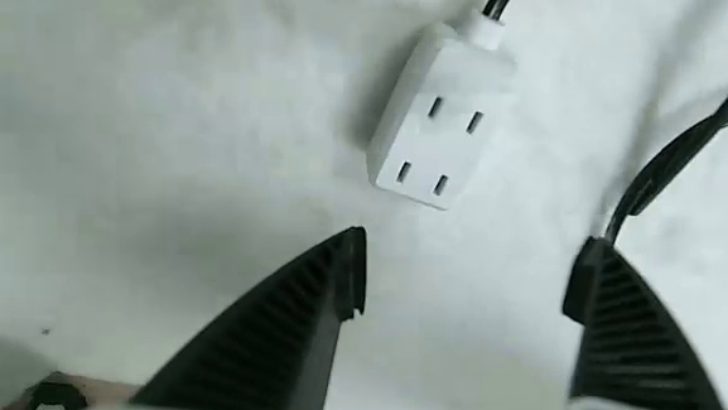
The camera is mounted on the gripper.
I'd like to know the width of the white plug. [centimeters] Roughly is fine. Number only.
3
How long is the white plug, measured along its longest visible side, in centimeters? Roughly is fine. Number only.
6
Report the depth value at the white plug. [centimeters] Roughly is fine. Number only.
16
